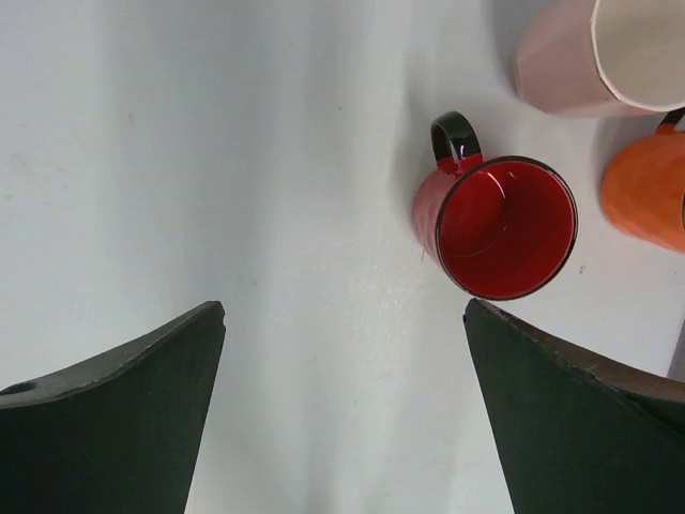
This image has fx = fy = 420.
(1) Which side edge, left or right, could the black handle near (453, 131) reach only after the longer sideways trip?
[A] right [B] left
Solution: B
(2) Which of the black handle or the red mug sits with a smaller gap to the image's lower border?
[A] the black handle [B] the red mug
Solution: B
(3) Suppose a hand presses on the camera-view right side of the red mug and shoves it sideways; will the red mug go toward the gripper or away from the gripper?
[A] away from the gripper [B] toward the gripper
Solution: B
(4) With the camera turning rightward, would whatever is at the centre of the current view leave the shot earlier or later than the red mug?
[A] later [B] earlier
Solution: B
